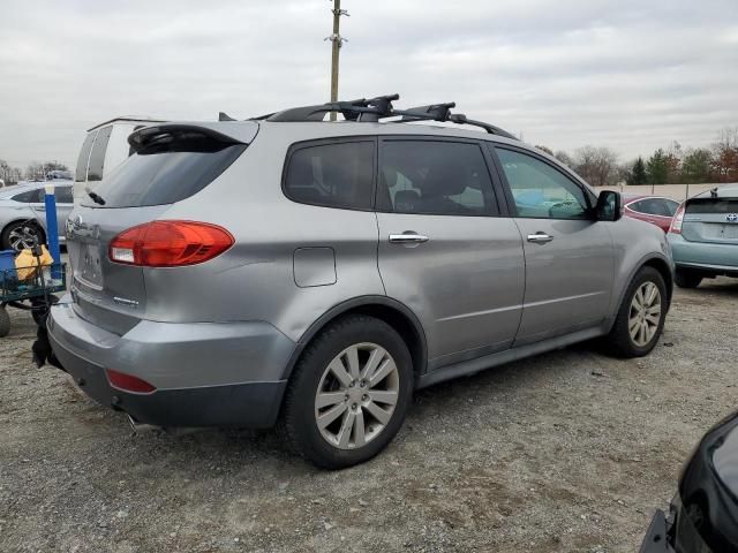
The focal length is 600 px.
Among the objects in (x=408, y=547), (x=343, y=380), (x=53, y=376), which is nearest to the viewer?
(x=408, y=547)

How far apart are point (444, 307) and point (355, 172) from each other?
0.85 m

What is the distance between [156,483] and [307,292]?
117 centimetres

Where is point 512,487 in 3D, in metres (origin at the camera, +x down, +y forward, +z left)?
(0.98, 2.77, -0.66)

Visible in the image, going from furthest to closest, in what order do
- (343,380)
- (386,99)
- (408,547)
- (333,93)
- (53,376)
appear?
(333,93) > (53,376) > (386,99) > (343,380) > (408,547)

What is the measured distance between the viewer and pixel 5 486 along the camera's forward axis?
2771 mm

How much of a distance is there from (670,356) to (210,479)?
3.70 m

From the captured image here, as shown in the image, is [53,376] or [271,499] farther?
[53,376]

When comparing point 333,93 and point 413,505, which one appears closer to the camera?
point 413,505

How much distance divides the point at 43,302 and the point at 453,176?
13.1 feet

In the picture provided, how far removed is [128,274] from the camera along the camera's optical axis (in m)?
2.49

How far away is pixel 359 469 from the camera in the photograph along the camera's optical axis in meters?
2.92

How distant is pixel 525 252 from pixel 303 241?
1576 millimetres

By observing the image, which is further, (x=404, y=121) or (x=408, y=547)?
(x=404, y=121)

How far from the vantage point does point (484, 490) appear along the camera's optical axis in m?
2.74

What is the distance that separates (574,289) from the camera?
3984 mm

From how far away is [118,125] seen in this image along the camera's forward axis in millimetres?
9648

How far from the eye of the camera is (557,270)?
12.6ft

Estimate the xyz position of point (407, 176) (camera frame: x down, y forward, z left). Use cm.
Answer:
(-53, 319, -21)

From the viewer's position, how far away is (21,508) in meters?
2.59

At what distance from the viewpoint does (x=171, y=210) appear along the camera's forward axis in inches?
96.5

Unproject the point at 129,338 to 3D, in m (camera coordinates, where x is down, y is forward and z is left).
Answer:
(0.25, 2.43, 0.97)

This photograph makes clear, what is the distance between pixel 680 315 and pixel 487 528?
4855mm
